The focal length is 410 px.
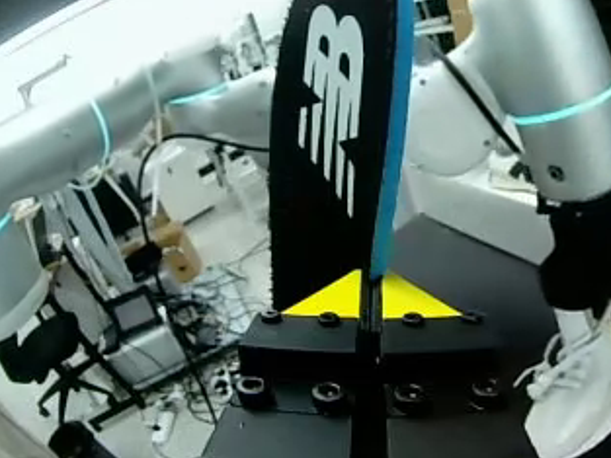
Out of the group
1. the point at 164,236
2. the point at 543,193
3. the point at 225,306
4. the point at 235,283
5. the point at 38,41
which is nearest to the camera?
the point at 543,193

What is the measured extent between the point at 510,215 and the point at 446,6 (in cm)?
437.1

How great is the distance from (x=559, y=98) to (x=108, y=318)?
7.405 ft

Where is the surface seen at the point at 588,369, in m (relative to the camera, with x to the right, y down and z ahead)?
(0.272, 0.164, 0.334)

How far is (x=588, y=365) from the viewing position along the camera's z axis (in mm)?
336

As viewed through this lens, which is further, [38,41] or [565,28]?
[38,41]

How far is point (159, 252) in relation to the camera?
2.541m

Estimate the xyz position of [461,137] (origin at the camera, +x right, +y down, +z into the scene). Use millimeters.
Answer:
(126, -72, 312)

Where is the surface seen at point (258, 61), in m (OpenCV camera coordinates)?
(-0.212, -0.693, 1.632)

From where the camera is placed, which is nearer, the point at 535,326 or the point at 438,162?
the point at 438,162

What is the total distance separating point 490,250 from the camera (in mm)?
736

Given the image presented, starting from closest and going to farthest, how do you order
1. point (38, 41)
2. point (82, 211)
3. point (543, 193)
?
point (543, 193) < point (82, 211) < point (38, 41)

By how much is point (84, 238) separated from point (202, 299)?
0.828 meters

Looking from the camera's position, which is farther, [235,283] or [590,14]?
[235,283]

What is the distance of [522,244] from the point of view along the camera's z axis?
0.654 meters

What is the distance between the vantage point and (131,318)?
1908mm

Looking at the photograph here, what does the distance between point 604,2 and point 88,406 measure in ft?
18.147

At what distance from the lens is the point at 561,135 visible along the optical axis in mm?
254

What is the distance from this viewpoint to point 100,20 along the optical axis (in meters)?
3.911

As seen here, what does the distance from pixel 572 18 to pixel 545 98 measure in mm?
63

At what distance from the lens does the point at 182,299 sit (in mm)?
2401

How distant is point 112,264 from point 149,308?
36.2cm

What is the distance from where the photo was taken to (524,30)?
0.231 m
